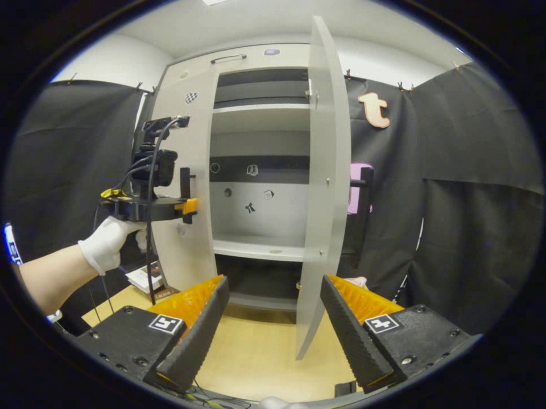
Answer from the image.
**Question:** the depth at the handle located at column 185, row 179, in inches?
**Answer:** 14.3

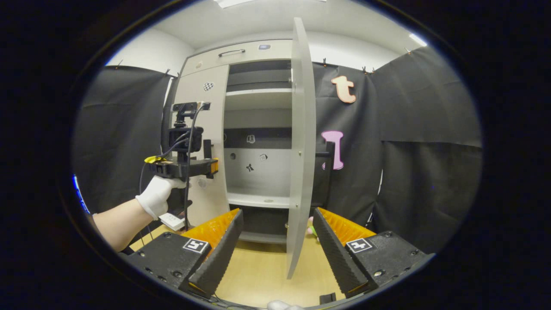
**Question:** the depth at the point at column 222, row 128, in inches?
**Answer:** 15.3

